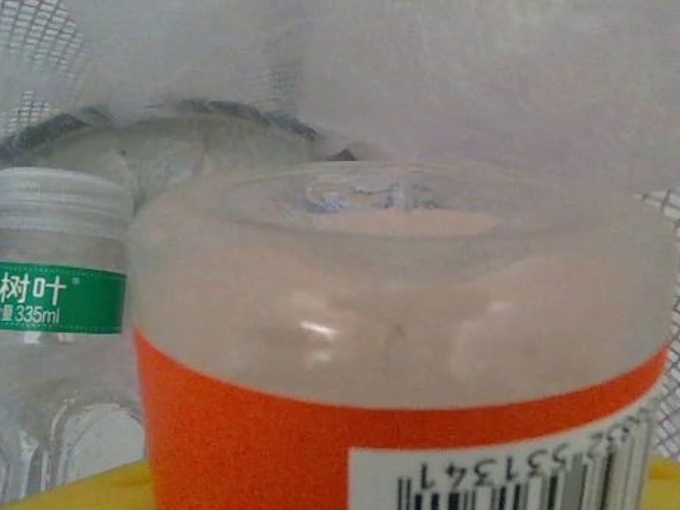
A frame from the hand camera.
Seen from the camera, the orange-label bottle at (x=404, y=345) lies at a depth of 4.5 centimetres.
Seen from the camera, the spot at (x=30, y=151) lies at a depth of 21.8 centimetres.
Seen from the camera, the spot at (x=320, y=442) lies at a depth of 4.7 centimetres.
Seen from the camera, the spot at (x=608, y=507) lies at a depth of 5.5 centimetres.
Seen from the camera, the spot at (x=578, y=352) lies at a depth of 4.9 centimetres.
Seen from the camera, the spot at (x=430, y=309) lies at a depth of 4.6 centimetres.
